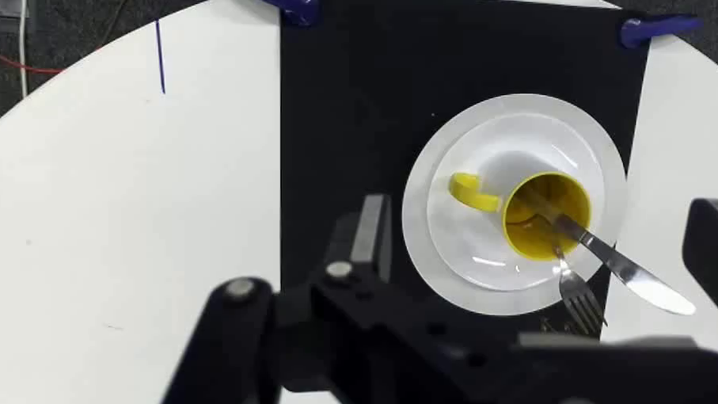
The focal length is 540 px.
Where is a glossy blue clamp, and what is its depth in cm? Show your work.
Pixel: (640, 28)
Endpoints: (619, 37), (690, 15)
Apparent span = sqrt((690 - 619)^2 + (37 - 15)^2) = 74 px
Physical span: about 7.8 cm
Depth = focal length * physical span / apparent span = 540 * 7.8 / 74 = 56.9 cm
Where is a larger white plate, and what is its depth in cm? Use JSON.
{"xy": [488, 302], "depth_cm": 58.0}
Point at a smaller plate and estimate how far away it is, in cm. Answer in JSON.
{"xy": [478, 254], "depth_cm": 56.8}
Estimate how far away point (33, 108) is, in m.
0.481
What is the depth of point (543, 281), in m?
0.587
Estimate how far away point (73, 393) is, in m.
0.556
